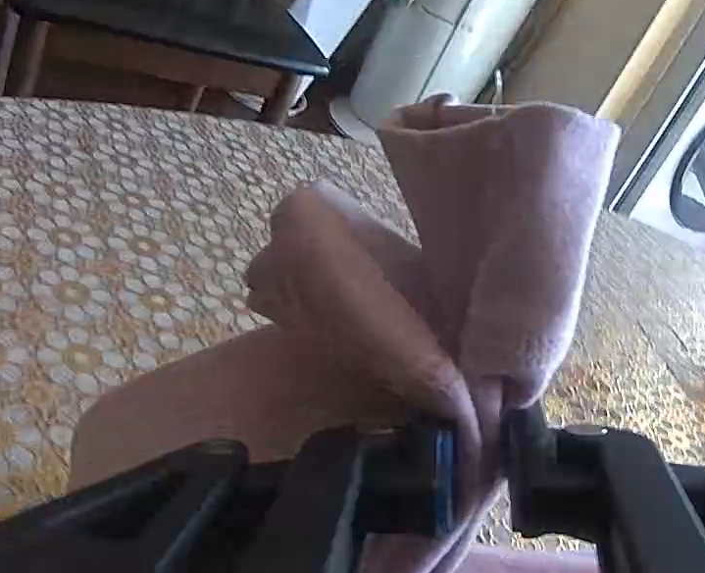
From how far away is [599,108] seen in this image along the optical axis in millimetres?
1652

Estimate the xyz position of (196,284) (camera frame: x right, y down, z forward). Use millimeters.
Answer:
(-88, -1, 409)

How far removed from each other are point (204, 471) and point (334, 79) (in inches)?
75.09

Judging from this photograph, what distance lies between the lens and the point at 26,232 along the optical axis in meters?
0.38

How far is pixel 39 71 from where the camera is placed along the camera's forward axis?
791 millimetres

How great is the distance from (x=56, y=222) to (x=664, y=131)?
1571 mm

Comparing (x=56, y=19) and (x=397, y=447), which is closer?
(x=397, y=447)

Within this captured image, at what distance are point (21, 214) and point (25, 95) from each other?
50.3cm

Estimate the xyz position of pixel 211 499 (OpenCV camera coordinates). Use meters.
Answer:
(-0.018, 0.026, 0.085)

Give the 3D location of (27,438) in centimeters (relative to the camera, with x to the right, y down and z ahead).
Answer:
(-13.8, 6.4, 28.2)

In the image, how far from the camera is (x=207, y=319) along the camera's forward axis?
0.39 meters

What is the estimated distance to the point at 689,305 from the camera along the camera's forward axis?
0.68 metres

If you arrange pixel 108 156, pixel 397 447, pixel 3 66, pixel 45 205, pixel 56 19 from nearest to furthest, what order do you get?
pixel 397 447
pixel 45 205
pixel 108 156
pixel 56 19
pixel 3 66

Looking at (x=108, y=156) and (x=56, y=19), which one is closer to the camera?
(x=108, y=156)

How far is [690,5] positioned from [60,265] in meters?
1.60

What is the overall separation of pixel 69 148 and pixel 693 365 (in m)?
0.52

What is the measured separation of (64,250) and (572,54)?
1.63 metres

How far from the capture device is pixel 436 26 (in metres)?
1.67

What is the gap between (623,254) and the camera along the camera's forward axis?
71.7 cm

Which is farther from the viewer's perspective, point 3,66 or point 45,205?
point 3,66

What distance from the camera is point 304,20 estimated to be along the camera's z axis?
60.98 inches

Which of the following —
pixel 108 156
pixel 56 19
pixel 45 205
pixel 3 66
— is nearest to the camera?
pixel 45 205

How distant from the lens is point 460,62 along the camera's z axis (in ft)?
5.70
